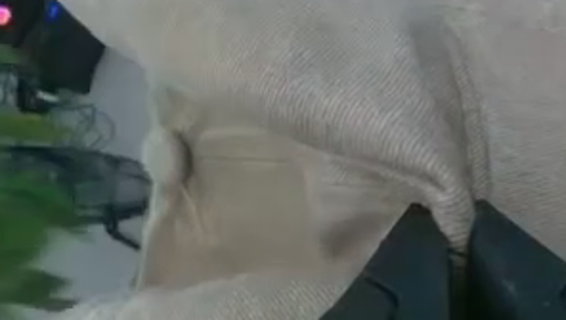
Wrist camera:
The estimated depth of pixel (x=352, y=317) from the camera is 66 mm.
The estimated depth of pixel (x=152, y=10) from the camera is 129 mm.
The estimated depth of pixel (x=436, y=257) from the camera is 79 mm.
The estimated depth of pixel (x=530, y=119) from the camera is 115 mm.
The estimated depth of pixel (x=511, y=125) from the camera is 115 mm.
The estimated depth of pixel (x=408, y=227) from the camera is 91 mm.
